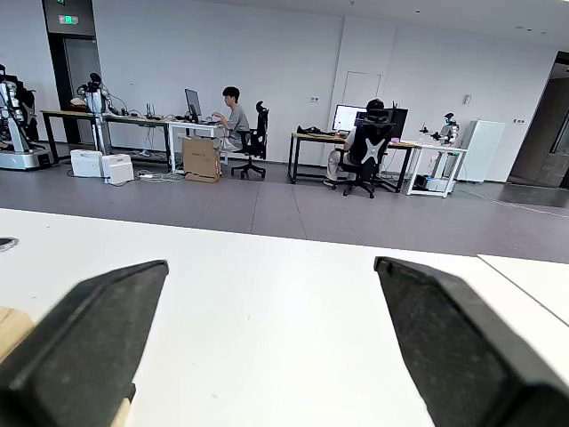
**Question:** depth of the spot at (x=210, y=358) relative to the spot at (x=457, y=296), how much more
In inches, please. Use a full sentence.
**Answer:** The spot at (x=210, y=358) is more remote from the camera than the spot at (x=457, y=296) by 6.1 in.

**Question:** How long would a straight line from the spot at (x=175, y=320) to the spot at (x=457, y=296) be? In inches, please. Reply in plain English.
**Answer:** Straight-line distance, the spot at (x=175, y=320) to the spot at (x=457, y=296): 9.6 in.

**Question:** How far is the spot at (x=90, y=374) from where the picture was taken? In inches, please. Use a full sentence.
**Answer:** Along the camera's viewing axis, the spot at (x=90, y=374) is 2.4 in out.

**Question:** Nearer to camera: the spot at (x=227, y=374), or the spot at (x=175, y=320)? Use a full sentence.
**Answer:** In the depth comparison of the spot at (x=227, y=374) and the spot at (x=175, y=320), the closer one is the spot at (x=227, y=374).

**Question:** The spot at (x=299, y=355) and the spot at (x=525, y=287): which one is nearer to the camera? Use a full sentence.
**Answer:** Comparing how far the spot at (x=299, y=355) and the spot at (x=525, y=287) are from the camera, the nearer is the spot at (x=299, y=355).

